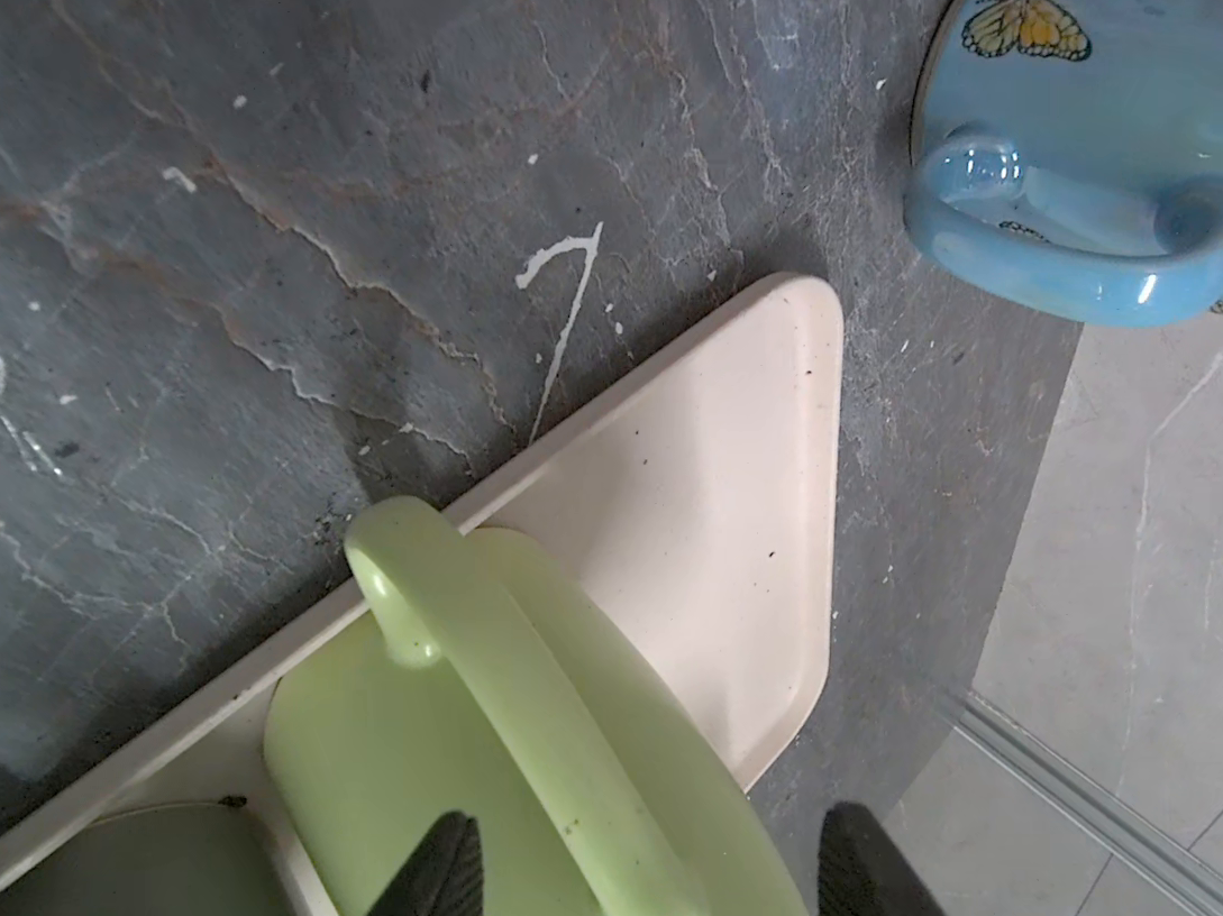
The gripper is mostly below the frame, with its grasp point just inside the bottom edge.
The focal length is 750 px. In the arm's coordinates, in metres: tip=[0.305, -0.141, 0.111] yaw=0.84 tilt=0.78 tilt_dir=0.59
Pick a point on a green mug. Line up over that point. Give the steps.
Green mug: pixel (486, 702)
Spot straight below the gripper: (415, 604)
Gap right in the image ≈ 0.002 m
Gap up in the image ≈ -0.009 m
Image right, in the arm's axes = (cos(yaw), sin(yaw)) = (cos(0.84), sin(0.84)) = (0.667, 0.745)
Image up, in the arm's axes = (-sin(yaw), cos(yaw)) = (-0.745, 0.667)
Move = gap right × image right + gap up × image up = 0.002 × (0.667, 0.745) + (-0.009) × (-0.745, 0.667) = (0.008, -0.005) m
Target = tip + move = (0.305, -0.141) + (0.008, -0.005) = (0.313, -0.146) m
Distance to move = √(0.008² + (-0.005)²) = 0.009 m
Lined up to begin with (within 0.02 m)? 0.009 < 0.02, so yes
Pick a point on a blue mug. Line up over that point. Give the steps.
Blue mug: pixel (1167, 108)
Spot straight below the gripper: (415, 604)
Gap right in the image ≈ 0.201 m
Gap up in the image ≈ 0.046 m
Image right, in the arm's axes = (cos(yaw), sin(yaw)) = (cos(0.84), sin(0.84)) = (0.667, 0.745)
Image up, in the arm's axes = (-sin(yaw), cos(yaw)) = (-0.745, 0.667)
Move = gap right × image right + gap up × image up = 0.201 × (0.667, 0.745) + 0.046 × (-0.745, 0.667) = (0.100, 0.180) m
Target = tip + move = (0.305, -0.141) + (0.100, 0.180) = (0.405, 0.039) m
Distance to move = √(0.100² + 0.180²) = 0.206 m
Lined up to begin with (within 0.02 m)? 0.206 ≥ 0.02, so no
